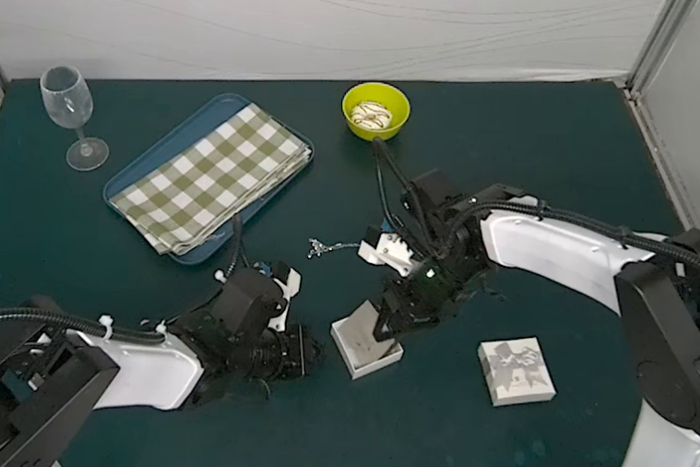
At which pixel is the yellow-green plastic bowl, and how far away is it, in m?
(396, 101), 1.165 m
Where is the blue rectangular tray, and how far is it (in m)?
(176, 145), 1.141 m
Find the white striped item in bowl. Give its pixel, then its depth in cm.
(371, 114), 115.3 cm
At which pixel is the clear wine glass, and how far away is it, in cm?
(65, 95), 99.7 cm
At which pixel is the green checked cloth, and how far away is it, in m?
(196, 194), 1.077 m
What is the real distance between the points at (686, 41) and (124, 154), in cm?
96.6
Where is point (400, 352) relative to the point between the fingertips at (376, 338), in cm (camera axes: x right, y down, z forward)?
3.2, 2.0, 0.5
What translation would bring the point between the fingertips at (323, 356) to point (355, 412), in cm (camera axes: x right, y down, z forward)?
4.1, 6.2, -2.9
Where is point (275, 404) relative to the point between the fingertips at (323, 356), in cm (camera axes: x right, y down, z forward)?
-6.3, 5.0, -3.6
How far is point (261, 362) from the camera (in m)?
0.79
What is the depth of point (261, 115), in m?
1.17
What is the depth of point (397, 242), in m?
0.87
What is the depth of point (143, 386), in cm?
57.9
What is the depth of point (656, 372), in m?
0.51
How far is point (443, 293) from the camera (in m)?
0.80
